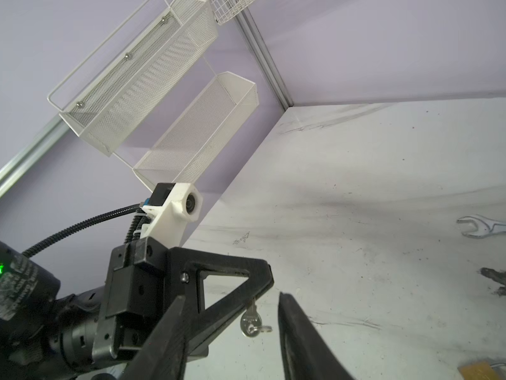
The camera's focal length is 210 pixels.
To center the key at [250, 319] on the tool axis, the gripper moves 1.4 centimetres right and 5.5 centimetres down.
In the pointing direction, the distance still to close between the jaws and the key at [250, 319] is 2.9 centimetres.
